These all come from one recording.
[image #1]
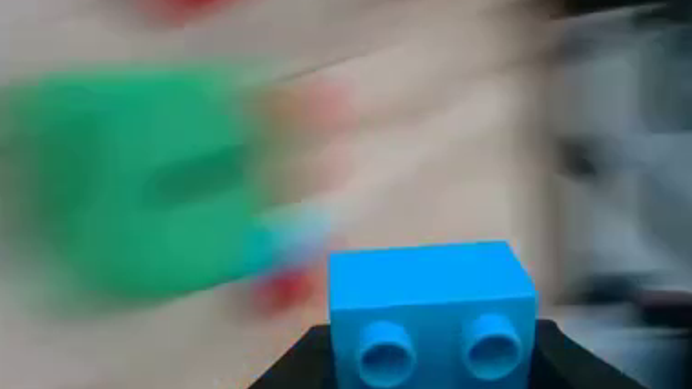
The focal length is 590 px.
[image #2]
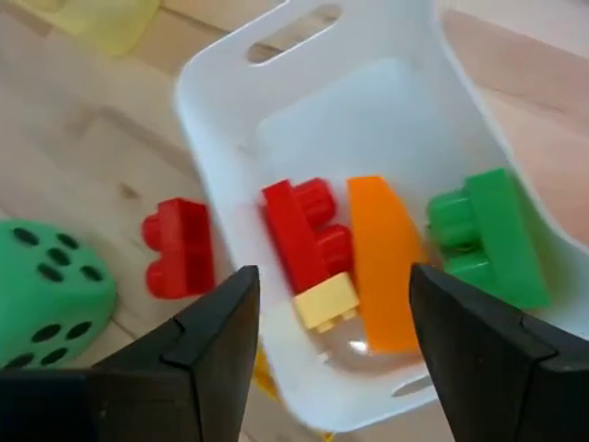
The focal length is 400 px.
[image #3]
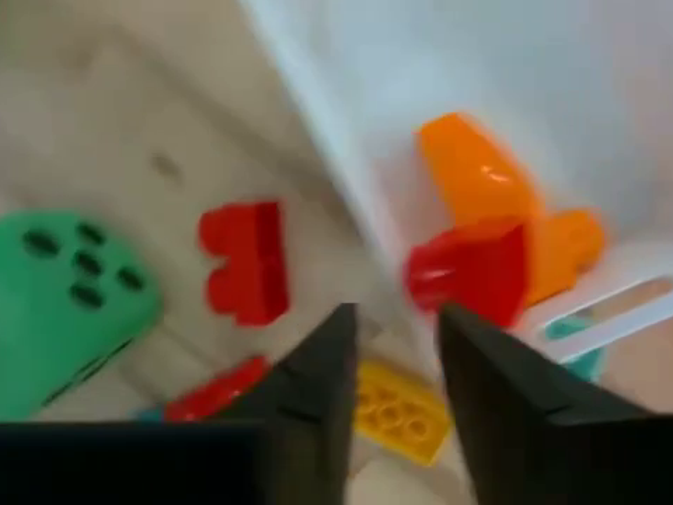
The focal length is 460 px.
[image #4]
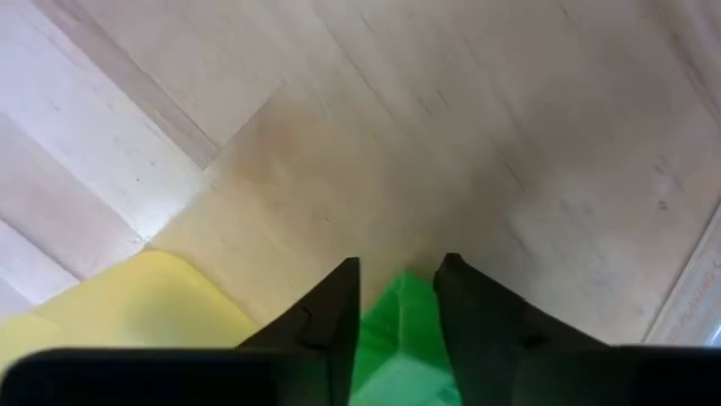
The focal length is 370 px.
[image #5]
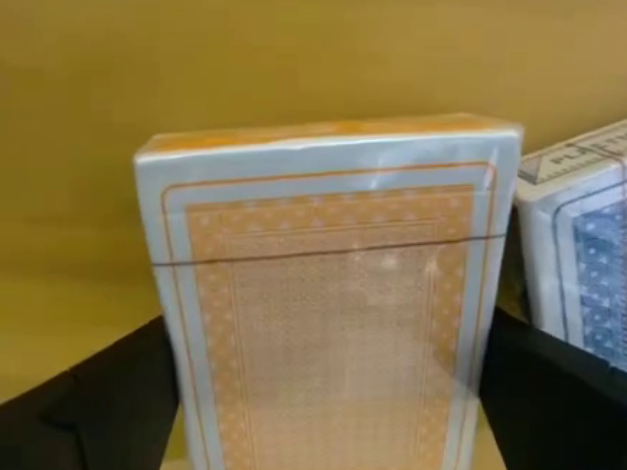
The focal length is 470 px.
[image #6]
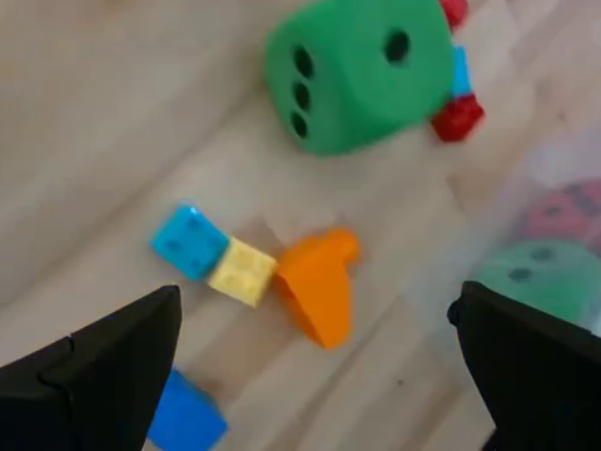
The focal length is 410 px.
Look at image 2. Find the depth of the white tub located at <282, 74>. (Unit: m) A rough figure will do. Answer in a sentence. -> I'd say 0.25 m.
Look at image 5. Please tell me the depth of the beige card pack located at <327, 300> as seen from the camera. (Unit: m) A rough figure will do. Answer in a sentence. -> The beige card pack located at <327, 300> sits about 0.08 m away.
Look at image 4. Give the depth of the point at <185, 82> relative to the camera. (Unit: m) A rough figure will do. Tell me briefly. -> Estimated at 0.10 m.
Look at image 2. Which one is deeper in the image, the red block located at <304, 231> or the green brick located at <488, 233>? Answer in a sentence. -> I think the red block.
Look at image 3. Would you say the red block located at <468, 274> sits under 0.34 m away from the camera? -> yes
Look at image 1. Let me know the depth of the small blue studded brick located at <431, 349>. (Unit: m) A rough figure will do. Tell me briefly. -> About 0.09 m from the camera.
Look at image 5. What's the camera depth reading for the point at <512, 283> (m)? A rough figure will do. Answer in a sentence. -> Its depth is about 0.10 m.
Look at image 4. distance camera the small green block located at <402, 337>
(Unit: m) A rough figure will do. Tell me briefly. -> 0.09 m, roughly.
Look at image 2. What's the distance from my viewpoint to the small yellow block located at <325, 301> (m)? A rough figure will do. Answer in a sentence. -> That's 0.21 m.
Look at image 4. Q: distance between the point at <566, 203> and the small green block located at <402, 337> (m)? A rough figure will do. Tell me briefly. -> Around 0.06 m, point to point.
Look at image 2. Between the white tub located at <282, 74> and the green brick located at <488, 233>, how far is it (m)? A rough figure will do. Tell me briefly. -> Roughly 0.15 m in a straight line.
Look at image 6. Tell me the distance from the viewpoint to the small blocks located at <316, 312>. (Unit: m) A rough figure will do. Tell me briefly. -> Close to 0.25 m.
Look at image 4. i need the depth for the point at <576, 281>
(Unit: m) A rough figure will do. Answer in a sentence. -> I'd say 0.11 m.
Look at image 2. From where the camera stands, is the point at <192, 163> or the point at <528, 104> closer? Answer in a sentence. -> Pretty sure it's the point at <528, 104>.
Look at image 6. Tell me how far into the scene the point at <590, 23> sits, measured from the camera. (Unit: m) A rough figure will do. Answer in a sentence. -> The depth is 0.40 m.
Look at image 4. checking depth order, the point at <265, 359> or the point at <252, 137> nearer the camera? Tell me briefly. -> The point at <265, 359>.
